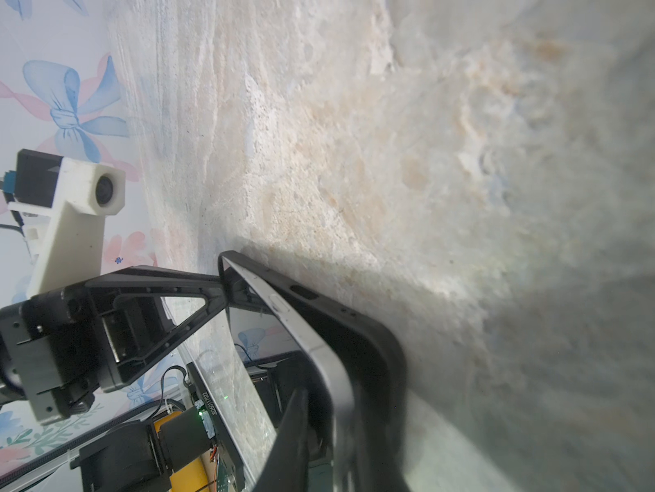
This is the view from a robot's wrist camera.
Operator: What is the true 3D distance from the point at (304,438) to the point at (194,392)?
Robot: 46.2 cm
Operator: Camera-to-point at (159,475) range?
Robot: 35.0 cm
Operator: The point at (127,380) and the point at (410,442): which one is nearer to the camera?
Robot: the point at (410,442)
